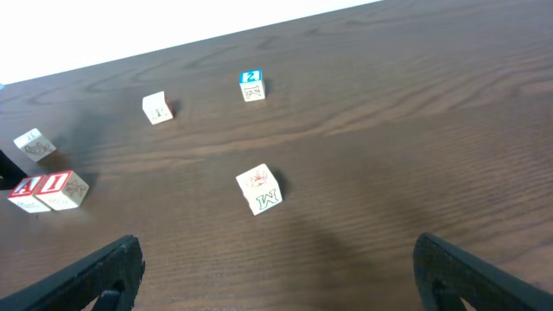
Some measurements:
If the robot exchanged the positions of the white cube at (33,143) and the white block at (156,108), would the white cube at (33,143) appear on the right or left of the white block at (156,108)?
right
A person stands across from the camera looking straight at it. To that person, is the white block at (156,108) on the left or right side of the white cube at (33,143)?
left
